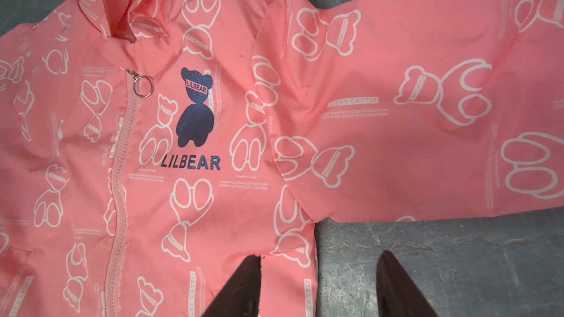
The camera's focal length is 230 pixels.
**Suppose a toy car drives from the navy bear logo straight to the photo's right side. Does it have to cross the middle of the photo?**
yes

**Which way should the camera pan to bring the navy bear logo to the centre of the view, right or left?**
left

